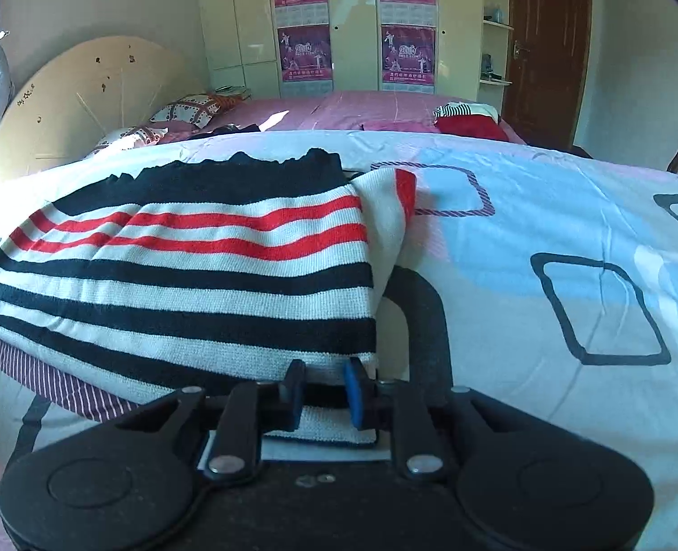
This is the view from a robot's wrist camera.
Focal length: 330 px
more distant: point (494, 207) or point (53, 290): point (494, 207)
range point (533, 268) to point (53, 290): 370 mm
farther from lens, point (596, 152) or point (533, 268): point (596, 152)
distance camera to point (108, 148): 1066 mm
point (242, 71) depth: 2228 mm
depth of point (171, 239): 229 mm
